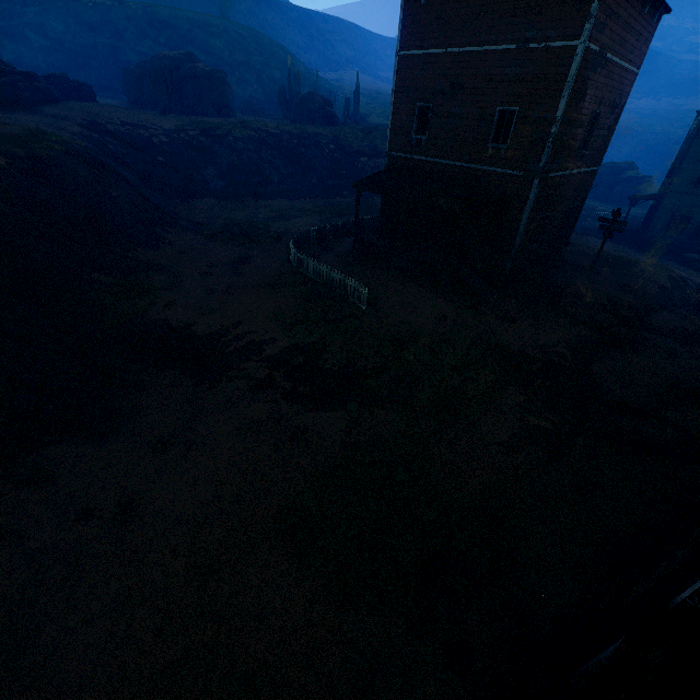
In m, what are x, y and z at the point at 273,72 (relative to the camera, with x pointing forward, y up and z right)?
(55.56, 44.02, -12.07)

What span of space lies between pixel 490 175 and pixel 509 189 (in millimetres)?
1053

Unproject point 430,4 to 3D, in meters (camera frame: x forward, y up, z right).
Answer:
(14.41, 14.21, 3.31)

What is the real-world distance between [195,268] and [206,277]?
1254 millimetres

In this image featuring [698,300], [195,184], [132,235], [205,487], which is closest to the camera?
[205,487]

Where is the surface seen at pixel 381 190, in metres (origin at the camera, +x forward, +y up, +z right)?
(16.61, 7.55, 1.48)

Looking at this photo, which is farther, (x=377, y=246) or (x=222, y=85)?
(x=222, y=85)

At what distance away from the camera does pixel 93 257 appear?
1531 centimetres

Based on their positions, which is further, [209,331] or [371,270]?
[371,270]

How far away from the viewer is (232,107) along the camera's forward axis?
39.6 metres

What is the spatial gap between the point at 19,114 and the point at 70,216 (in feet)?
53.8

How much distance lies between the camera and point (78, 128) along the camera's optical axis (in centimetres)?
2494

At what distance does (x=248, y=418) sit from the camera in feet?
38.6

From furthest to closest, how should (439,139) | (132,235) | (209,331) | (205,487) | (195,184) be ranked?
(195,184)
(132,235)
(439,139)
(209,331)
(205,487)

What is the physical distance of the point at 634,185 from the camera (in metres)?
52.8

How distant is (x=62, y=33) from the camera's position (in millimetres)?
47500

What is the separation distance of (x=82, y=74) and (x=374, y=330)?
6208cm

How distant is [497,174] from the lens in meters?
14.9

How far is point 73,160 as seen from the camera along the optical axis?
722 inches

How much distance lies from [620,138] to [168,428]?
102318mm

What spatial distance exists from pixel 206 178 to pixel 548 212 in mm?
25862

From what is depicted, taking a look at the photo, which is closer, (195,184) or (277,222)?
(277,222)

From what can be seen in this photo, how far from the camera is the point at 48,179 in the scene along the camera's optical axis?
637 inches
